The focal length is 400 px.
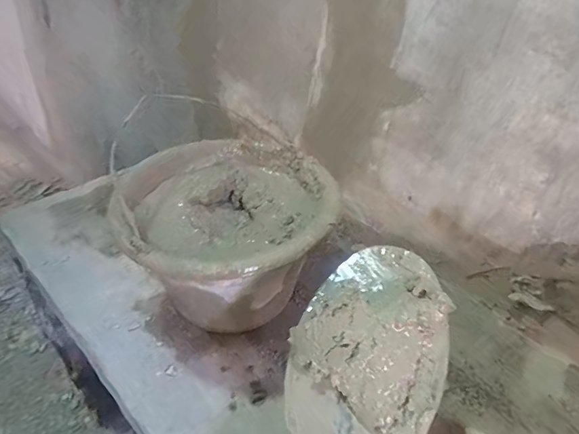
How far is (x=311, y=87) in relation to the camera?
623 millimetres

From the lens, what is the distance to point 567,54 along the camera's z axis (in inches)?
14.96

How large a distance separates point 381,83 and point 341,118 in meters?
0.09

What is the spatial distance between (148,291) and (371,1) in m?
0.48

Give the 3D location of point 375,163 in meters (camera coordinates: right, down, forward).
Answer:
(0.125, -0.077, 0.583)

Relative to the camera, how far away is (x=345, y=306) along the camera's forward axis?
29.4 cm

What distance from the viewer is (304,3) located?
0.58 m

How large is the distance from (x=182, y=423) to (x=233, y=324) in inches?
5.08

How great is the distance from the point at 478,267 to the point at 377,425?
1.095 ft

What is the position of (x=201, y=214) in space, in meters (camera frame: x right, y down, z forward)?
(-0.106, -0.003, 0.482)

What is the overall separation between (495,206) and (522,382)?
20.5 centimetres

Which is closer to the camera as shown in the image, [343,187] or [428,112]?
[428,112]

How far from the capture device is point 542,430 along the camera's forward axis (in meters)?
0.42

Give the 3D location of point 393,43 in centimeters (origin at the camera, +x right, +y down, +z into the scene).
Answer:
(12.9, -21.6, 49.8)

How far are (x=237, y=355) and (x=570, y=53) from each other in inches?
18.35

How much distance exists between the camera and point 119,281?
55.9 centimetres

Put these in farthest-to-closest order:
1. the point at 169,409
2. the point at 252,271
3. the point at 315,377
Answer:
the point at 169,409 > the point at 252,271 > the point at 315,377

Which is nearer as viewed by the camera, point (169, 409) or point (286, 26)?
point (169, 409)

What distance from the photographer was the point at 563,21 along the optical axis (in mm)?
374

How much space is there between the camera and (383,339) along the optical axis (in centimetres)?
27.9

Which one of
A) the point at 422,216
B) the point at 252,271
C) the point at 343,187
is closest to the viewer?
the point at 252,271

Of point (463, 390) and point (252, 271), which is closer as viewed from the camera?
point (252, 271)

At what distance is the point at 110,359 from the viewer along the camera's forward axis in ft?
1.53
